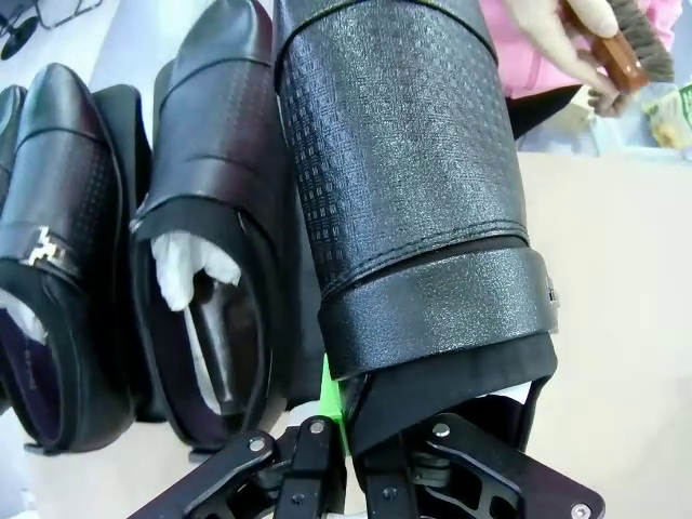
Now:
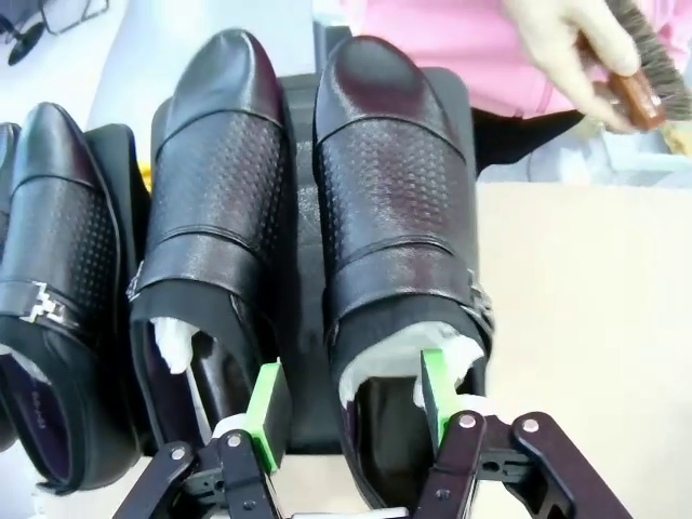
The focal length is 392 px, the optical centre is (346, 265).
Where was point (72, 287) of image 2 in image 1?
[73, 233]
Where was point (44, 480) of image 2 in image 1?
[33, 441]
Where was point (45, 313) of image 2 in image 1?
[45, 256]
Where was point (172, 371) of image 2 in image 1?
[172, 308]
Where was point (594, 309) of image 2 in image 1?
[589, 276]
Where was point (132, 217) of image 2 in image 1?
[136, 171]
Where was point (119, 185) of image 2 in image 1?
[123, 140]
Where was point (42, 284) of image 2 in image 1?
[44, 228]
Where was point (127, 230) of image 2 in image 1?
[129, 183]
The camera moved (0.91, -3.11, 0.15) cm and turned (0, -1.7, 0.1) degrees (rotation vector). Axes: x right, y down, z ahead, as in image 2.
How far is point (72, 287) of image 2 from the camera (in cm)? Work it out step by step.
In image 1: (73, 233)
Lens distortion: too large to triangulate
Depth ≈ 19.0 cm
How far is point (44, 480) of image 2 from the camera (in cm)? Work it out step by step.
In image 1: (33, 441)
Lens distortion: too large to triangulate
Depth ≈ 17.4 cm
